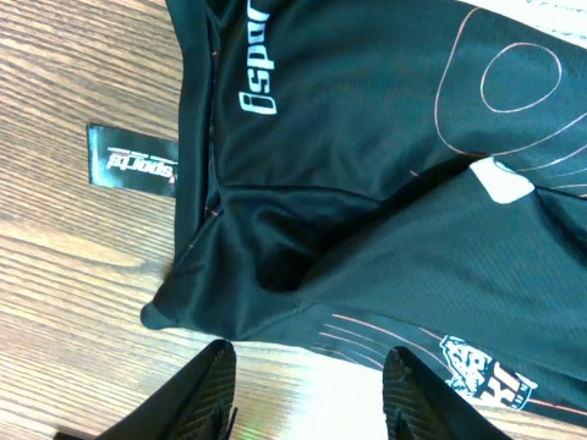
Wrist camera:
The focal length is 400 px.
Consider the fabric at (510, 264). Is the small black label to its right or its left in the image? left
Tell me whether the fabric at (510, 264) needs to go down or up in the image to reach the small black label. up
